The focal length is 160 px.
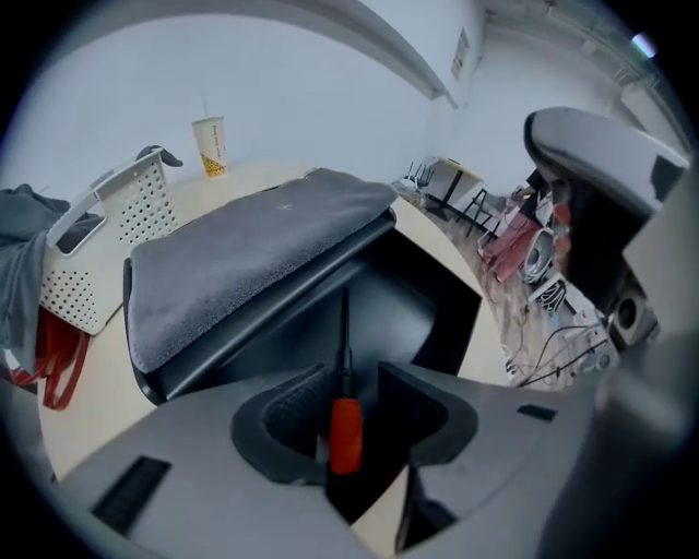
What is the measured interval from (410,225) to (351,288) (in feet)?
0.656

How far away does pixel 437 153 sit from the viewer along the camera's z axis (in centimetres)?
171.4

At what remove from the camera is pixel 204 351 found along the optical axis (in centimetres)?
6.6

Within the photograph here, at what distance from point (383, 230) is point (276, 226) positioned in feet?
0.324

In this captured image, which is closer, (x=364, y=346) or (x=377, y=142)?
(x=364, y=346)

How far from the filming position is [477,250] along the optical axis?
166.7 cm

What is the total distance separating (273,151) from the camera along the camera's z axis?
0.579 m

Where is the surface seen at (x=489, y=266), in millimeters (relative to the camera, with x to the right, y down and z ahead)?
(1560, -150, 1544)

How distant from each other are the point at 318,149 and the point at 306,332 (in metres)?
0.975

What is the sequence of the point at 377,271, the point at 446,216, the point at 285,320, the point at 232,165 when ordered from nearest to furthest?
1. the point at 285,320
2. the point at 377,271
3. the point at 232,165
4. the point at 446,216

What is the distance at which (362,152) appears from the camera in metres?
0.995

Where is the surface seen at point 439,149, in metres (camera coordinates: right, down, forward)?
(1.160, -1.742, 1.686)

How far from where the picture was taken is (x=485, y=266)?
1525mm

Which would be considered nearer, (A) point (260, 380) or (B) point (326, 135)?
(A) point (260, 380)

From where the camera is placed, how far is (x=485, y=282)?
4.533 ft

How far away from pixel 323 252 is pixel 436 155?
2561 mm

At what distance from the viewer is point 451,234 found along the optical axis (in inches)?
67.71

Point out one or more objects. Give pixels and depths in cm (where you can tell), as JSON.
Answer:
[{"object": "screwdriver", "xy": [344, 432]}, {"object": "box", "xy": [251, 263], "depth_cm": 8.5}]
